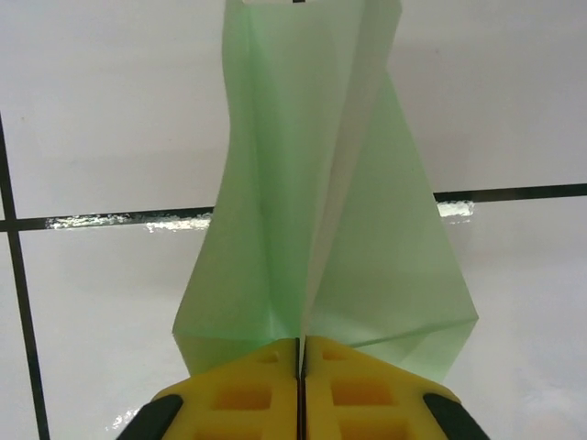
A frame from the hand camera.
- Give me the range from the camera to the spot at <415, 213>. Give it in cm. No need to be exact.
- 12 cm from the camera.
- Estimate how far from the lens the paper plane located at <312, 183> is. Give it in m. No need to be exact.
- It's roughly 0.11 m from the lens.
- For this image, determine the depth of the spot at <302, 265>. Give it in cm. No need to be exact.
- Approximately 12 cm.
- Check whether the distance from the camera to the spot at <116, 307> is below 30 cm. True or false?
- true
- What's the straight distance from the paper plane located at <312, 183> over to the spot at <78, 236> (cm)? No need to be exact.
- 8 cm
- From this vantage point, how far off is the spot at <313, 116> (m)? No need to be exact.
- Roughly 0.11 m.
